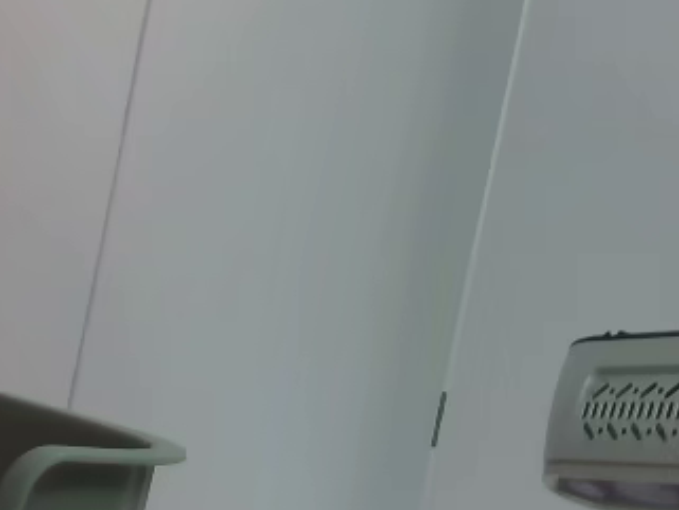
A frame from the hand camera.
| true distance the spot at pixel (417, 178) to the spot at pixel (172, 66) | 28.0cm. |
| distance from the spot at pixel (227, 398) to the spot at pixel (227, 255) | 8.9cm. |
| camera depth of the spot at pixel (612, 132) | 99.8cm. |
